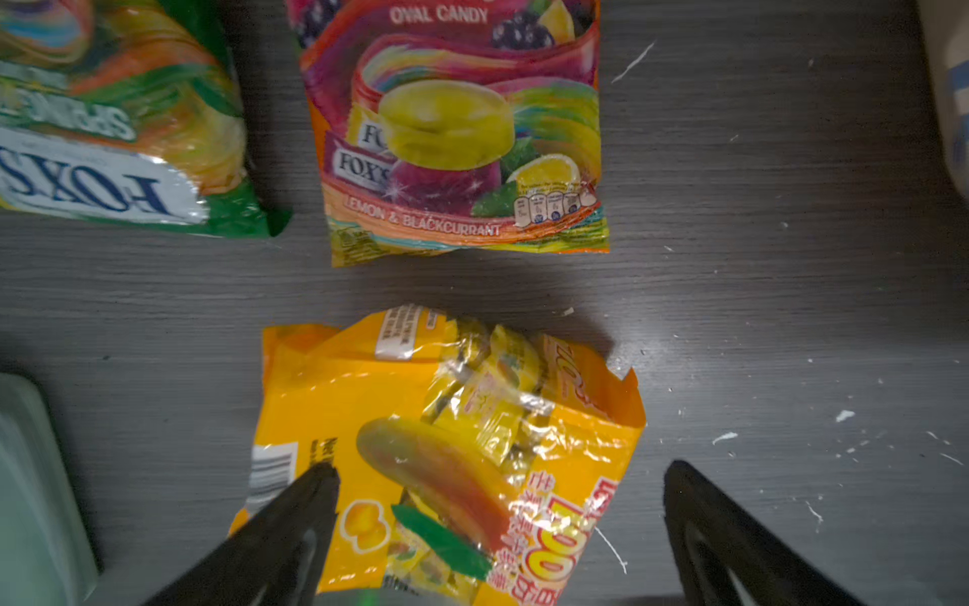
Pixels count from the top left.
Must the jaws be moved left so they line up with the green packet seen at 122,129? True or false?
true
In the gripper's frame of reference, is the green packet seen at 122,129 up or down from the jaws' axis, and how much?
Up 82 mm.
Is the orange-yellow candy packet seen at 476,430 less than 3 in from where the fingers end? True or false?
true
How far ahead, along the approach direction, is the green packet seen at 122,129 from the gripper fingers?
Roughly 75 mm.
